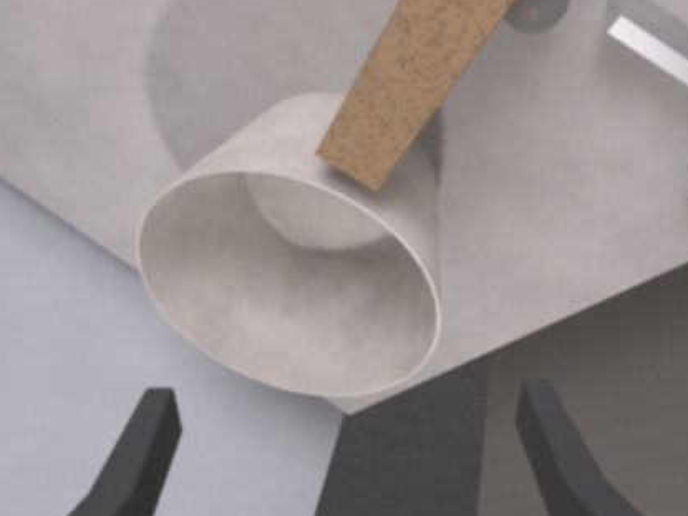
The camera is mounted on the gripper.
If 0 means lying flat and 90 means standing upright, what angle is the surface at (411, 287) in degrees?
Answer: 81
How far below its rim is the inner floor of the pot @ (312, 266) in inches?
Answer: 5
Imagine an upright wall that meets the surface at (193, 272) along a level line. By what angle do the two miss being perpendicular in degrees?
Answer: 81
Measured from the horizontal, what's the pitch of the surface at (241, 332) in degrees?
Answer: 82
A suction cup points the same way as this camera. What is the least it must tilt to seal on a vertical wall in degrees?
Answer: 45
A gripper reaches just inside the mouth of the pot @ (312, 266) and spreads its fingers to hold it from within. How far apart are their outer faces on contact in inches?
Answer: 8
